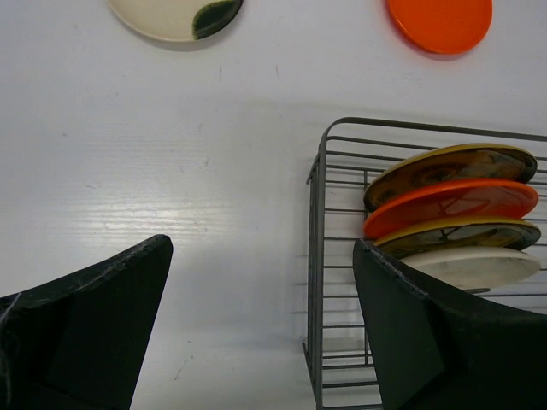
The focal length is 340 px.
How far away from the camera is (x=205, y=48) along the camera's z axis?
14.36 inches

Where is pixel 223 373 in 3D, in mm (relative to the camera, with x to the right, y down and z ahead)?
(-50, 166, 335)

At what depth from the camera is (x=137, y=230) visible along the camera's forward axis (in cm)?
33.2

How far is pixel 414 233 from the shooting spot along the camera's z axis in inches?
10.49

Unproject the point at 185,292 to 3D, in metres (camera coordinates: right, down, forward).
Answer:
(-0.089, 0.085, 0.336)

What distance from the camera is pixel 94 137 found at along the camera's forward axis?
33.3cm

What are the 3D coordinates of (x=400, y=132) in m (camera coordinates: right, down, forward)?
(0.153, -0.091, 0.403)

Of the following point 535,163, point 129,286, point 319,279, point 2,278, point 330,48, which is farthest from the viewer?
point 330,48

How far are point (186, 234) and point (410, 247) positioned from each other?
0.213 m

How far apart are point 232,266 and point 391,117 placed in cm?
25.6

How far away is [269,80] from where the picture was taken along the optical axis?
1.234 ft

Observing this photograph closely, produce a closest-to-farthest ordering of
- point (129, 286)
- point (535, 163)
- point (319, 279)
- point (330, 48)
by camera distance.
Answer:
point (129, 286)
point (319, 279)
point (535, 163)
point (330, 48)

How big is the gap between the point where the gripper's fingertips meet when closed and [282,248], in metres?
0.213

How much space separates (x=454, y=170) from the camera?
27.1 cm

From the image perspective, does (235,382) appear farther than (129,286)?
Yes

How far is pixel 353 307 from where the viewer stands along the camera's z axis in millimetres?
370

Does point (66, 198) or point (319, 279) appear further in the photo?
point (66, 198)

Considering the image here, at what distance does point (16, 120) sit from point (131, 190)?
126mm

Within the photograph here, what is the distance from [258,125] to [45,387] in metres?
0.325

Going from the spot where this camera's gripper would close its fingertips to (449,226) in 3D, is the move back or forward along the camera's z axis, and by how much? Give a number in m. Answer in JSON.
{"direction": "forward", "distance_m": 0.105}

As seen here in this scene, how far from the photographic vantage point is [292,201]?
0.367 meters

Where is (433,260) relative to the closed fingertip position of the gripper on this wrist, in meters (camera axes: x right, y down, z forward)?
(0.130, 0.024, 0.108)

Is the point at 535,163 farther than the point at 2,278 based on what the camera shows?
No

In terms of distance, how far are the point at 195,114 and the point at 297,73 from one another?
12.7 cm

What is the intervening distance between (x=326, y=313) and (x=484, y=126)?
31.4cm

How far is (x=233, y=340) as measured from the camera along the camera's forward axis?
0.340 metres

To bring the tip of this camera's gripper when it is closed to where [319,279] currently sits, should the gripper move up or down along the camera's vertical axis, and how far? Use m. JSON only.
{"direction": "down", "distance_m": 0.037}
